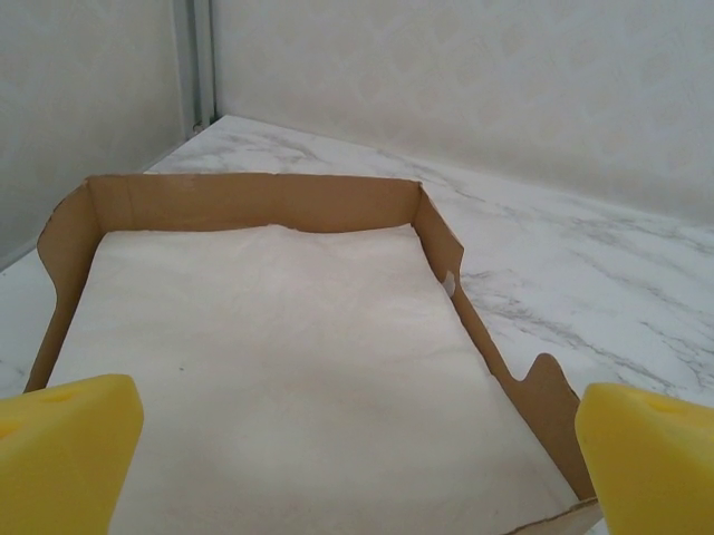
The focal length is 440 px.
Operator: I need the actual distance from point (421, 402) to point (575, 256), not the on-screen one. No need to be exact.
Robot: 223mm
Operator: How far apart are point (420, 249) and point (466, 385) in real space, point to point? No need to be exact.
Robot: Best guess: 106mm.
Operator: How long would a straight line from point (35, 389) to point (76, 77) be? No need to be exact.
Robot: Around 269mm.
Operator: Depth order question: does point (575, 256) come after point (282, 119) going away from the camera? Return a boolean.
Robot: False
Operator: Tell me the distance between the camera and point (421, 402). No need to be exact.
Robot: Its depth is about 201mm.
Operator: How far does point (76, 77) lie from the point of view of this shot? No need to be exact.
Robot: Close to 336mm.
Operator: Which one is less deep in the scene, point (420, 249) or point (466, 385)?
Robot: Point (466, 385), it seems.
